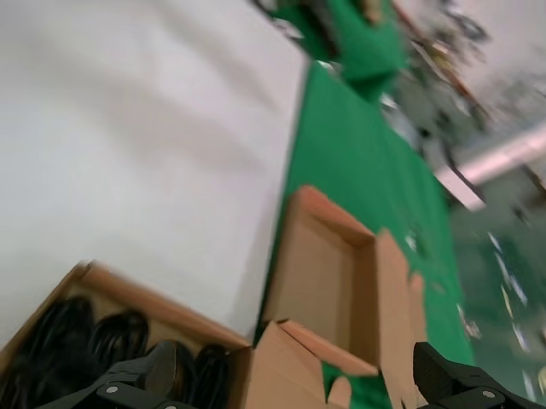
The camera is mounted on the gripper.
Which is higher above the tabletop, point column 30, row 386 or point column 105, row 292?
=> Point column 30, row 386.
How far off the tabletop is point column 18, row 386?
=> 1.6 inches.
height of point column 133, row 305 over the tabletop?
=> 0.8 inches.
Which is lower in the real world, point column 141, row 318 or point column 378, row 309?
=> Point column 141, row 318.
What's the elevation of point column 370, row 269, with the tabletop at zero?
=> 1.3 inches.
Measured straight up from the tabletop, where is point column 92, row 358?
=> 1.7 inches.
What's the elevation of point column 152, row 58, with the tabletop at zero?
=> 0.0 inches.
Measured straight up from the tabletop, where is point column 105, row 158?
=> 0.0 inches.
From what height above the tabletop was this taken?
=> 14.0 inches.
